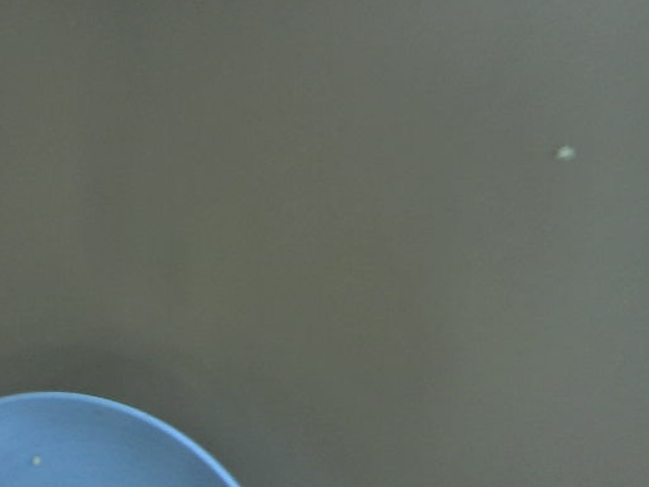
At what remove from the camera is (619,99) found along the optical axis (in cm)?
25.0

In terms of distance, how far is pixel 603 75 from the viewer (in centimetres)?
25.1

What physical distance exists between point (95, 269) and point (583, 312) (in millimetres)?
229

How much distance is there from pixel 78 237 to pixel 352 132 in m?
0.148

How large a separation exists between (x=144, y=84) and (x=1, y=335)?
14.9 centimetres

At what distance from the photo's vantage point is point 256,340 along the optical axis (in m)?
0.273

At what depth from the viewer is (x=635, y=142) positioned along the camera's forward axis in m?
0.249

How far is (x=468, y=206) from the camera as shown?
26.0cm

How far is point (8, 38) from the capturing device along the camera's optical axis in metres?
0.294

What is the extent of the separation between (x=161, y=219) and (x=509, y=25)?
18.6 cm

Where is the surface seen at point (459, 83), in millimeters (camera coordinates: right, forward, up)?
(61, 260, 72)

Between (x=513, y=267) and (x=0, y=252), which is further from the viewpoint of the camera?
(x=0, y=252)

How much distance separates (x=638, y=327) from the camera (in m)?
0.249

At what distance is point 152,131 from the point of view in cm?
28.2

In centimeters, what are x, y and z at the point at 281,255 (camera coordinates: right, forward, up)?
(-2.0, 27.2, -0.6)

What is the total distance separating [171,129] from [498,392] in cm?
19.6

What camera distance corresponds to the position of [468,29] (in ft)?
0.850

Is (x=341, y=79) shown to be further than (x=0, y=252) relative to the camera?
No

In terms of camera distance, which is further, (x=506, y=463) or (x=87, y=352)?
(x=87, y=352)

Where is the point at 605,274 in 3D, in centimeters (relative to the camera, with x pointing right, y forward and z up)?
(12.0, 25.1, -1.3)

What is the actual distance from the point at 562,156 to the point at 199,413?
204mm
